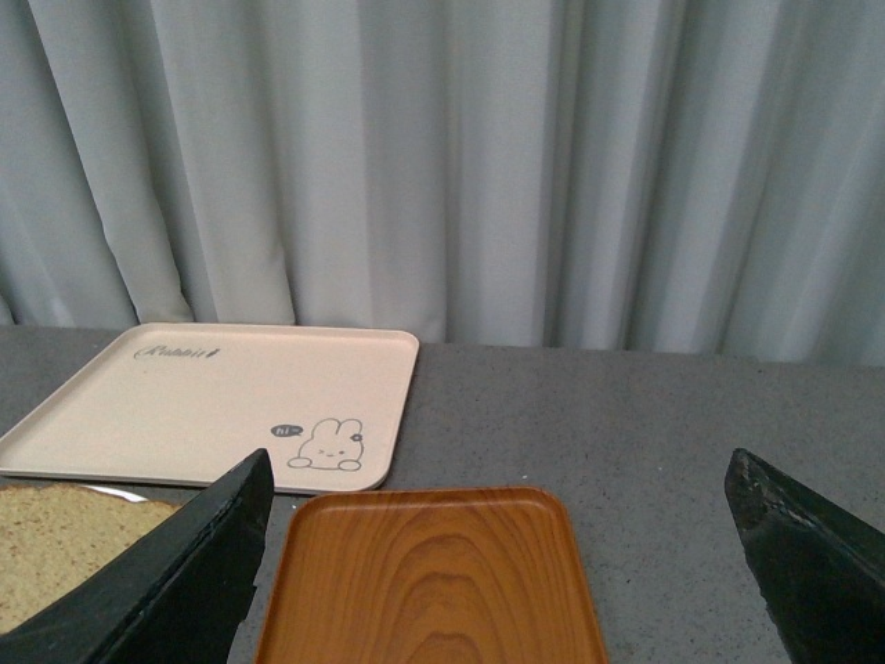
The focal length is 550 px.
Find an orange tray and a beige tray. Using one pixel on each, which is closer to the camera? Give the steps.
Orange tray: at (450, 574), depth ≈ 40.1 cm
Beige tray: at (170, 407), depth ≈ 58.0 cm
Comparison: 40.1 < 58.0
Closer to the camera: orange tray
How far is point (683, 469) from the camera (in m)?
0.492
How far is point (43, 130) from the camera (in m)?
0.582
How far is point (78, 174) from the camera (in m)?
0.613
